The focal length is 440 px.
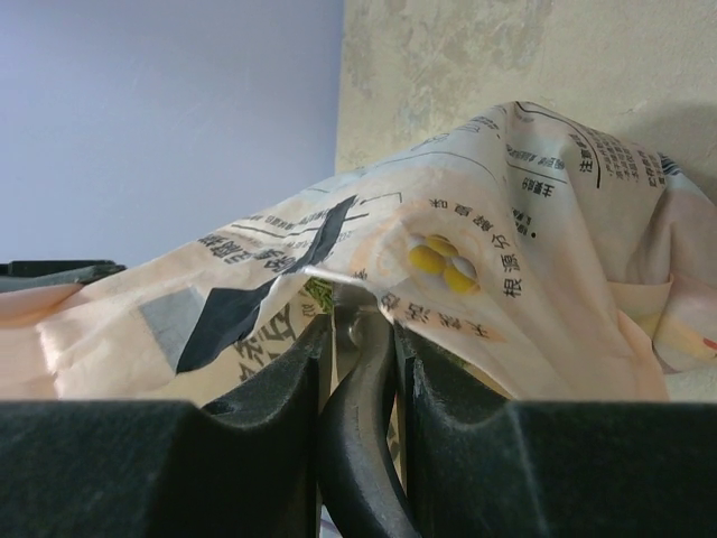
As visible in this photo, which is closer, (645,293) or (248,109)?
(645,293)

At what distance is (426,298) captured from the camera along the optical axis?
111 mm

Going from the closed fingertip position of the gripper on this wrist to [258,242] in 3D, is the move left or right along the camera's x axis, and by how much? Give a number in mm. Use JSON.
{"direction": "left", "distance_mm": 39}

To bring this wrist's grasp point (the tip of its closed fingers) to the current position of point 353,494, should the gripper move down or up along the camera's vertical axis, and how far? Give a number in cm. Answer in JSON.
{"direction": "down", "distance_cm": 2.3}

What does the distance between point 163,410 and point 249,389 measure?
51mm

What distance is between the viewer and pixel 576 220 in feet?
0.462

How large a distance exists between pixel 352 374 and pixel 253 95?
596 millimetres

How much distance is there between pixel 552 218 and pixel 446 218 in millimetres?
41

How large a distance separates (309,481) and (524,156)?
0.422 feet

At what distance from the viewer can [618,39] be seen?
0.714ft

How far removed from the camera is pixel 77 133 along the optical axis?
561 mm

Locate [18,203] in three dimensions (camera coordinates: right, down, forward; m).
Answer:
(-0.455, -0.094, 0.569)

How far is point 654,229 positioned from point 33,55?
0.659 meters

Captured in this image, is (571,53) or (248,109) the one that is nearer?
(571,53)

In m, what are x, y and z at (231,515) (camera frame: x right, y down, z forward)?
(-0.016, 0.028, 0.051)

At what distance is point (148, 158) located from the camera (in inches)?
23.69

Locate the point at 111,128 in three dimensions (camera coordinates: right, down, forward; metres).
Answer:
(-0.334, -0.192, 0.571)

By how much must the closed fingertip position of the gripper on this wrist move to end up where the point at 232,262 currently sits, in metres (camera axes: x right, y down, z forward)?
(-0.045, -0.020, 0.004)

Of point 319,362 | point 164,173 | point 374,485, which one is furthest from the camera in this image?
point 164,173

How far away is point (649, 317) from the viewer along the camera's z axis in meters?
0.157

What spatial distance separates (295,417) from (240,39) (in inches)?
24.71

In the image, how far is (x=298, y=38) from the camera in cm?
60.3

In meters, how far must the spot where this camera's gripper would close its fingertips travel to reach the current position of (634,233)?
0.100

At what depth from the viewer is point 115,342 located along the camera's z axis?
0.129 metres

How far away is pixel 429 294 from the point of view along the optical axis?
11.3 centimetres

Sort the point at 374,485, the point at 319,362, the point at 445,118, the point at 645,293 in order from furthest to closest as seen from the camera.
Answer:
1. the point at 445,118
2. the point at 645,293
3. the point at 319,362
4. the point at 374,485
